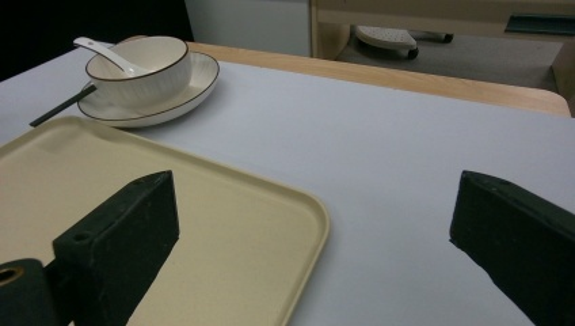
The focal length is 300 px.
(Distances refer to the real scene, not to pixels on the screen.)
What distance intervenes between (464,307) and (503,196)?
0.152 meters

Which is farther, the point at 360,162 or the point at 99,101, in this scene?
the point at 99,101

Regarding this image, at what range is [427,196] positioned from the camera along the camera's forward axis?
248 millimetres

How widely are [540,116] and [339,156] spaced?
22.4cm

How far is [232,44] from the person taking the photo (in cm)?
160.2

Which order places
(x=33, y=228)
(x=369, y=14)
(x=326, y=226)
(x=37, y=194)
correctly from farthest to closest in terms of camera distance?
(x=369, y=14), (x=37, y=194), (x=33, y=228), (x=326, y=226)

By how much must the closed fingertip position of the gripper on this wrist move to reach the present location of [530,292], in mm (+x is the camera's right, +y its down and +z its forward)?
(46, 23, -46)

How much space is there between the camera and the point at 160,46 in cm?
37.7

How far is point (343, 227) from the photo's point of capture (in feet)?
0.763

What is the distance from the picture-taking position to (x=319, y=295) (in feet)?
0.644

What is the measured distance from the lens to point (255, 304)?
0.636 feet

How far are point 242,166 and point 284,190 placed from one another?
2.41 inches

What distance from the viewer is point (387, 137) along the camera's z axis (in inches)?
12.03

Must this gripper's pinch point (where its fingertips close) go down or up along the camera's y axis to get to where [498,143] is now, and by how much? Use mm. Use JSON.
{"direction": "up", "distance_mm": 25}

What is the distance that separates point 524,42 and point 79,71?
7.016 ft

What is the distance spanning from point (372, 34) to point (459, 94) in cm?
149.3

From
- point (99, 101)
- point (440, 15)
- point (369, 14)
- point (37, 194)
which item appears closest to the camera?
point (37, 194)

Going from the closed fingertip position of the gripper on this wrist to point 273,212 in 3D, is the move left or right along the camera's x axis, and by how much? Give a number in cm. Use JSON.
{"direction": "left", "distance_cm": 2.0}

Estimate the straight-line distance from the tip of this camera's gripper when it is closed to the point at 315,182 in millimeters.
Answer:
158

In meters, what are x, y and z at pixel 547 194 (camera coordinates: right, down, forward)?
(0.212, 0.026, 0.239)

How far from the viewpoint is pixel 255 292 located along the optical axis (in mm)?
200

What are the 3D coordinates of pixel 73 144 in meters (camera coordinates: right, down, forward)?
(-0.247, -0.021, 0.339)

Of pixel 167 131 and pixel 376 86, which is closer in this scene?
pixel 167 131

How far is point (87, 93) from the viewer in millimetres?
375

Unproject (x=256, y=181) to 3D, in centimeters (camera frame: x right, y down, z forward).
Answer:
(-2.7, 1.7, 26.3)

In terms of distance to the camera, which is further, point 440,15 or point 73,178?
point 440,15

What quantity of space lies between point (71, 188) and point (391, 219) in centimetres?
30.1
